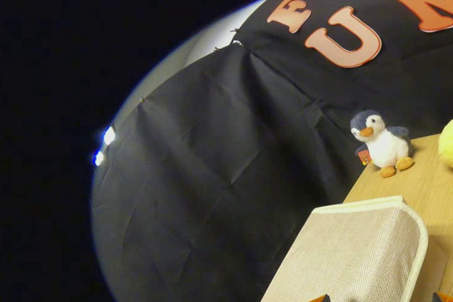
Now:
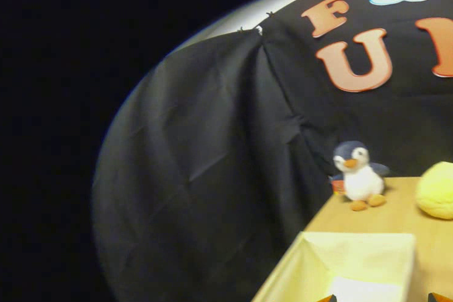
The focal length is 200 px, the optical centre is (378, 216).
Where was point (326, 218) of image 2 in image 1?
[359, 190]
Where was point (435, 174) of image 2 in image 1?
[452, 125]
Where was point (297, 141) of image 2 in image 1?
[323, 123]
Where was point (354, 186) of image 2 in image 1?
[378, 153]
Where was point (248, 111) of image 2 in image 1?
[266, 109]
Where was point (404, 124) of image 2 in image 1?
[418, 83]
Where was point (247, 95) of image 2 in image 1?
[259, 96]
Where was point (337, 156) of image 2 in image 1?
[353, 128]
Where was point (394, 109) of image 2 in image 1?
[402, 71]
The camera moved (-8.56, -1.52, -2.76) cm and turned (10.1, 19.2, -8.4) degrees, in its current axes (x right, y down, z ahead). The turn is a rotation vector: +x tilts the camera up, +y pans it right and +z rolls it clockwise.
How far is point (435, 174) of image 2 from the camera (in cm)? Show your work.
Match in image 1: (452, 125)
Lens distortion: too large to triangulate
Depth ~ 46.0 cm
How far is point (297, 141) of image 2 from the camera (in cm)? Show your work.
Match in image 1: (323, 123)
Lens distortion: too large to triangulate
Depth ~ 80.8 cm
